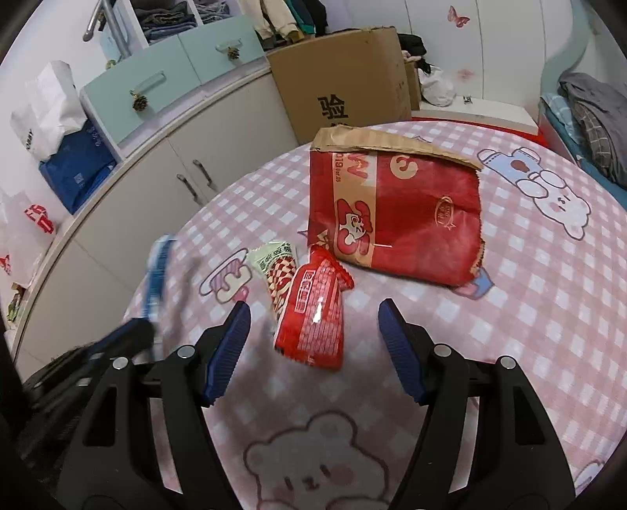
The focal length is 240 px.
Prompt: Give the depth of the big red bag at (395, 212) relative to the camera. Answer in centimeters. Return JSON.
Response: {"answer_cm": 13.3}

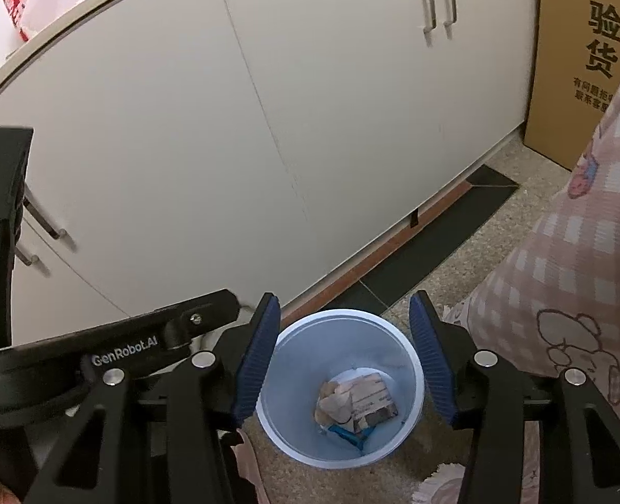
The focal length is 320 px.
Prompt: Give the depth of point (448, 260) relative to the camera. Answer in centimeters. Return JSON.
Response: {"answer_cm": 77.1}

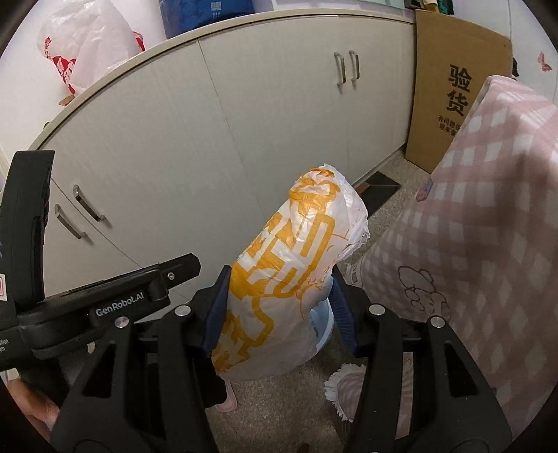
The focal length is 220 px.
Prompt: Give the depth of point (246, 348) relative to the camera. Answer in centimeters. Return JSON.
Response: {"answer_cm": 9.2}

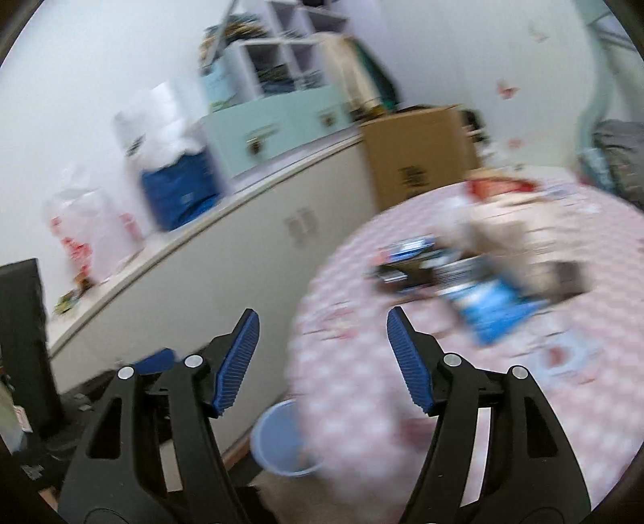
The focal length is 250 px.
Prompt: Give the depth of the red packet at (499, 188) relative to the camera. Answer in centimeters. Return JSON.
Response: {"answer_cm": 25.5}

